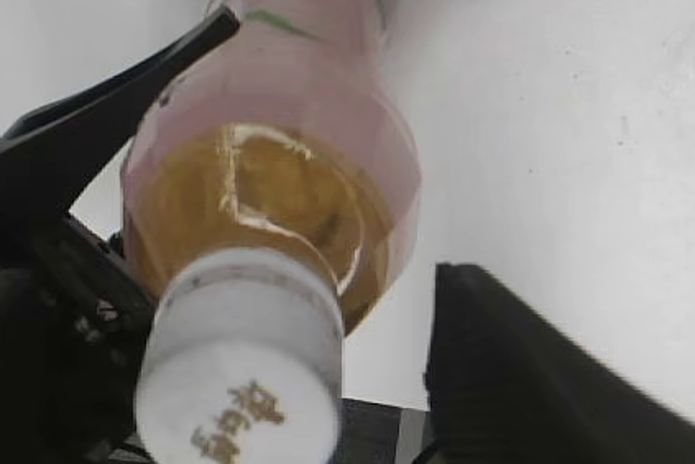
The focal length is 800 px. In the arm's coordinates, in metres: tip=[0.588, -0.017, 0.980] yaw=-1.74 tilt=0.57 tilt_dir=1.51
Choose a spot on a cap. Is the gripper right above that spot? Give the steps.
Cap: at (240, 372)
Where the gripper would land: (236, 326)
Offset right in the picture ~ 0.003 m
Offset up in the picture ~ -0.002 m
Picture right, in the arm's axes = (cos(yaw), sin(yaw)) = (cos(-1.74), sin(-1.74)) = (-0.168, -0.986)
Picture up, in the arm's axes = (-sin(yaw), cos(yaw)) = (0.986, -0.168)
Move = offset right * picture right + offset up * picture up = 0.003 * (-0.168, -0.986) + (-0.002) * (0.986, -0.168) = (-0.002, -0.003) m
Goal = tip + move = (0.588, -0.017) + (-0.002, -0.003) = (0.586, -0.020) m
Length of the move = sqrt((-0.002)**2 + (-0.003)**2) = 0.004 m
Lined up (within 0.02 m)? 0.004 < 0.02, so yes
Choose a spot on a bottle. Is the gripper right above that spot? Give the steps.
Bottle: at (289, 157)
Where the gripper would land: (236, 326)
Offset right in the picture ~ -0.010 m, ignoring height (the point only appears right of the landing spot because of the viewpoint)
Offset up in the picture ~ 0.010 m
Picture right, in the arm's axes = (cos(yaw), sin(yaw)) = (cos(-1.74), sin(-1.74)) = (-0.168, -0.986)
Picture up, in the arm's axes = (-sin(yaw), cos(yaw)) = (0.986, -0.168)
Move = offset right * picture right + offset up * picture up = -0.010 * (-0.168, -0.986) + 0.010 * (0.986, -0.168) = (0.012, 0.008) m
Goal = tip + move = (0.588, -0.017) + (0.012, 0.008) = (0.600, -0.009) m
Length of the move = sqrt(0.012**2 + 0.008**2) = 0.014 m
Lined up (within 0.02 m)? 0.014 < 0.02, so yes
